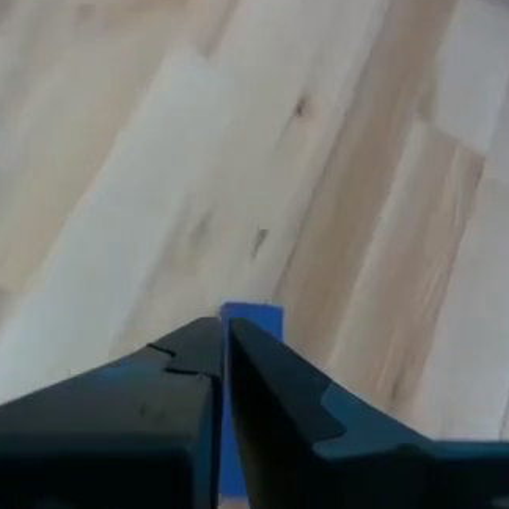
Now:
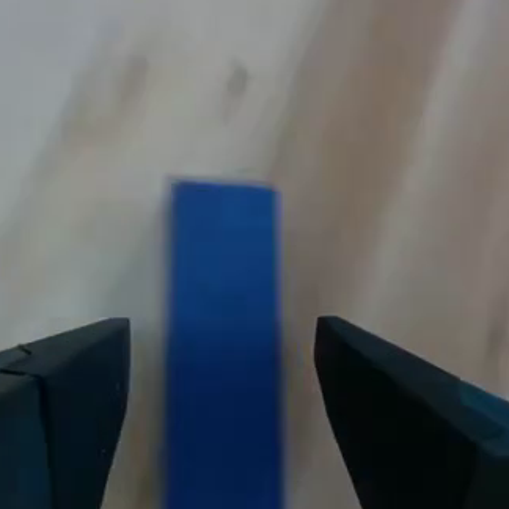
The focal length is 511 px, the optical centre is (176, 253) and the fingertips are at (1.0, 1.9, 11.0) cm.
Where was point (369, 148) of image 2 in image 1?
[335, 281]
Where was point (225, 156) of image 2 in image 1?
[253, 286]
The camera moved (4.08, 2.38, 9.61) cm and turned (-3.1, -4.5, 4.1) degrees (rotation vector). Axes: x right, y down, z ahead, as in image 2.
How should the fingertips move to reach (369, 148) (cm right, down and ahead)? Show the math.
In image 1: (335, 281)
Lens distortion: small
Without the rotation = (335, 281) rotated by (3.1, 4.5, -4.1) degrees = (381, 241)
Parallax in y = 241 - 148 = 93 px
Pixels from centre = 241 - 253 = -12 px
Depth = (focal length * move down - pixels from centre * move ahead) / parallax = (511 * 2.38 - (-12) * 9.61) / 93 = (1216.18 - (-115.32)) / 93 = 1331.5 / 93 = 14.3 cm
Right of the camera = (x - centre x) * depth / focal length = (369 - 176) * 14.3 / 511 = 5.4 cm
Down from the camera = (y - centre y) * depth / focal length = (148 - 253) * 14.3 / 511 = -2.9 cm
Offset = (right, down, depth) - fingertips = (5.4, -2.9, 14.3) - (1.0, 1.9, 11.0) = (4.4, -4.8, 3.3) cm
Between the fingers? no
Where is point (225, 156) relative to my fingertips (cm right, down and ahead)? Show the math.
In image 1: (253, 286)
Lens distortion: small
Without the rotation = (253, 286) rotated by (3.1, 4.5, -4.1) degrees = (296, 251)
Parallax in y = 251 - 156 = 95 px
Pixels from centre = 251 - 253 = -2 px
Depth = (focal length * move down - pixels from centre * move ahead) / parallax = (511 * 2.38 - (-2) * 9.61) / 95 = (1216.18 - (-19.22)) / 95 = 1235.4 / 95 = 13.0 cm
Right of the camera = (x - centre x) * depth / focal length = (225 - 176) * 13.0 / 511 = 1.2 cm
Down from the camera = (y - centre y) * depth / focal length = (156 - 253) * 13.0 / 511 = -2.5 cm
Offset = (right, down, depth) - fingertips = (1.2, -2.5, 13.0) - (1.0, 1.9, 11.0) = (0.2, -4.4, 2.0) cm
Between the fingers? no
